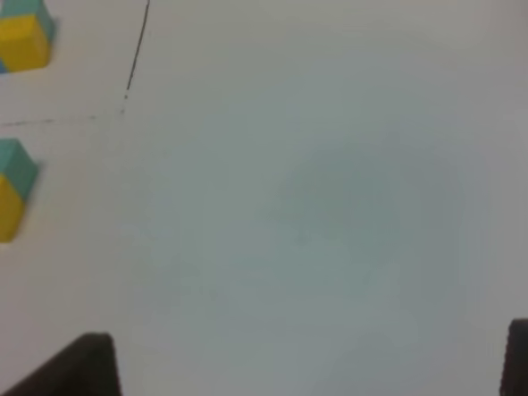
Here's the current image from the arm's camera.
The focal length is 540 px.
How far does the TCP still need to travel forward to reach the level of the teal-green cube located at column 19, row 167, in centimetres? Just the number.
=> 34.0
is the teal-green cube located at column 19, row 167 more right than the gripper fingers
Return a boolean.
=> False
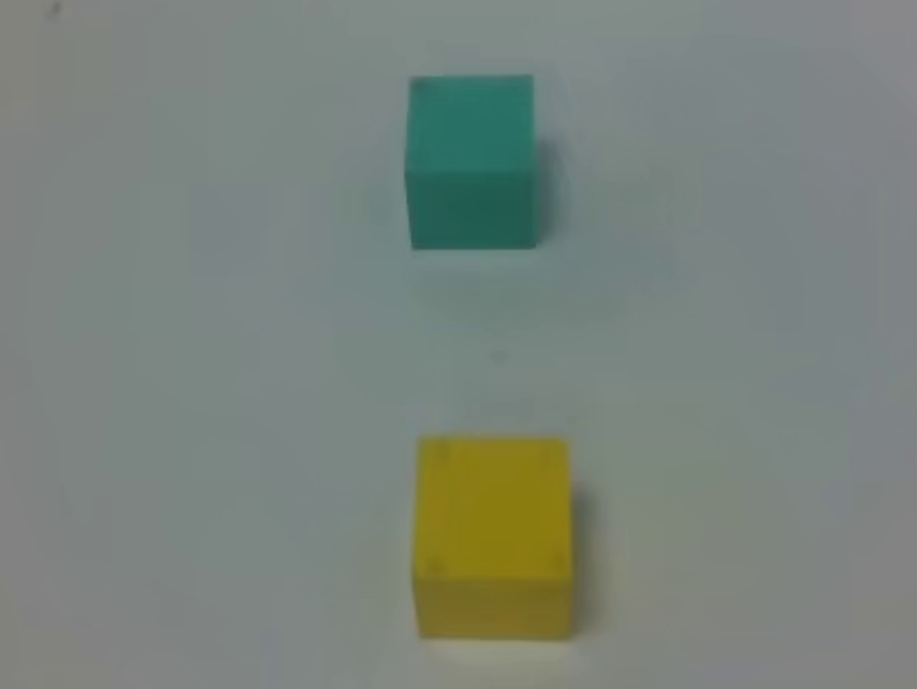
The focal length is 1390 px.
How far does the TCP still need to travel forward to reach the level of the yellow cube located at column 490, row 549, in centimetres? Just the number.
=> 18.9
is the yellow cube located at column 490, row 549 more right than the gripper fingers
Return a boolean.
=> True
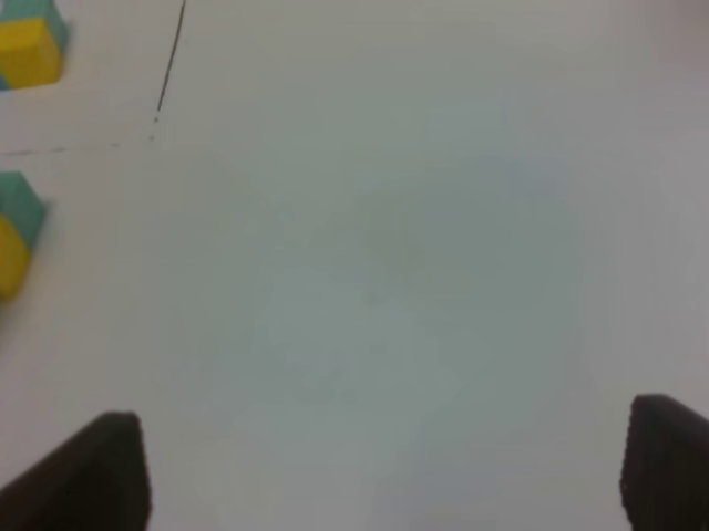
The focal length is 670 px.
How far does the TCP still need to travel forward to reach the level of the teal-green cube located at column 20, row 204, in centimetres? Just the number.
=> 34.0
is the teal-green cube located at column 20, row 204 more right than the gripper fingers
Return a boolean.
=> False
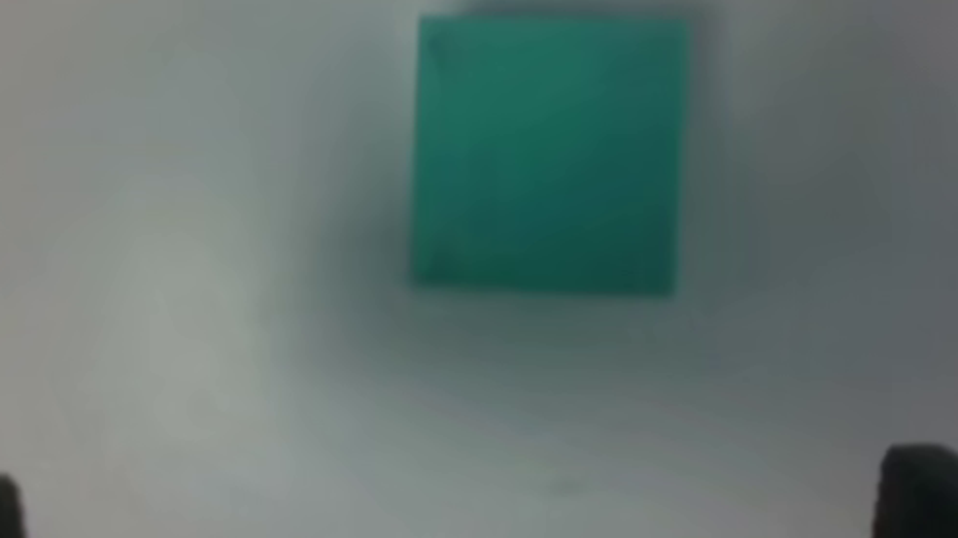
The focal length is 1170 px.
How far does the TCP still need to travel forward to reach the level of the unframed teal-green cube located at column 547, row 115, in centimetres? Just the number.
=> 7.5
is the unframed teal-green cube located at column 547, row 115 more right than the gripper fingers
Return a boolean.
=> True
